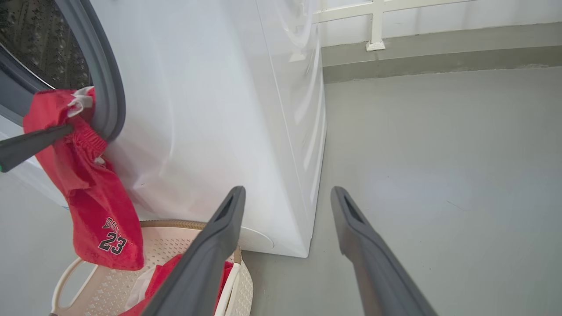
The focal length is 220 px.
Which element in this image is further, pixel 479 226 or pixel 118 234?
pixel 479 226

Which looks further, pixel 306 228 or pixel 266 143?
pixel 306 228

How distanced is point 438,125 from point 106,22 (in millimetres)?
805

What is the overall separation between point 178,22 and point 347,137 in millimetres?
632

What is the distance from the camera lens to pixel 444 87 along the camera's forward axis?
2.609 feet

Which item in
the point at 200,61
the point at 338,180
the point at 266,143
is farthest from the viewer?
the point at 338,180

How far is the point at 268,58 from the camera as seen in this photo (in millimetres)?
201

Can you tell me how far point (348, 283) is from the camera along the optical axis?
1.348 feet

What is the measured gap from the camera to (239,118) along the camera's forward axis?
20.3 cm

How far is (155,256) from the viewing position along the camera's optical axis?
0.474 meters

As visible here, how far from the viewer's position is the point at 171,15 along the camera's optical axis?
14.8cm

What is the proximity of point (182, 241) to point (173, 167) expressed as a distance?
0.211 m

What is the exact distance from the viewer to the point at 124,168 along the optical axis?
34.6 cm

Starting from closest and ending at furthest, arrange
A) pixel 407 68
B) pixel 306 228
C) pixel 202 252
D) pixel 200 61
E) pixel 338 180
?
1. pixel 202 252
2. pixel 200 61
3. pixel 306 228
4. pixel 338 180
5. pixel 407 68

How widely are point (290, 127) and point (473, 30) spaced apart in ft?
4.035

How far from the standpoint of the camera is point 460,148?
582mm

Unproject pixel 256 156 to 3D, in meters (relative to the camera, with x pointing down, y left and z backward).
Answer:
(-0.022, 0.027, -0.237)

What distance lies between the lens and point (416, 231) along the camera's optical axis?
455 millimetres

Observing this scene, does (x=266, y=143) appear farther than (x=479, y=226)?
No

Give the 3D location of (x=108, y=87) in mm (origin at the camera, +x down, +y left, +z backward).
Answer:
(-98, 191, -232)

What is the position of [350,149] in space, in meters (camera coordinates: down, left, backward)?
(-0.080, -0.214, -0.668)

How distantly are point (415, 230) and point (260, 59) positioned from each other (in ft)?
1.515

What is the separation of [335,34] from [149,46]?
1.126 m
